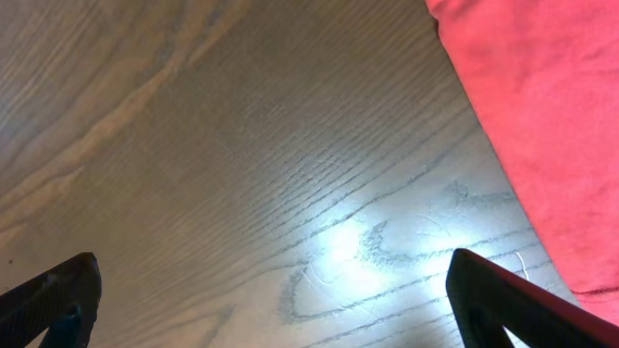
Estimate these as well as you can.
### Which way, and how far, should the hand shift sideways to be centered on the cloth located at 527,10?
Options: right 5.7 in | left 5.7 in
right 5.7 in

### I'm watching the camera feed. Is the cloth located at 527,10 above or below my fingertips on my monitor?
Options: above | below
above

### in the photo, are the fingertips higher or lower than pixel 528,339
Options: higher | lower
higher

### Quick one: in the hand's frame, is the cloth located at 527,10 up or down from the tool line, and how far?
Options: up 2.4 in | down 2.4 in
up 2.4 in

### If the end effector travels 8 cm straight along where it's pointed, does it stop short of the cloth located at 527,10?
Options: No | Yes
Yes

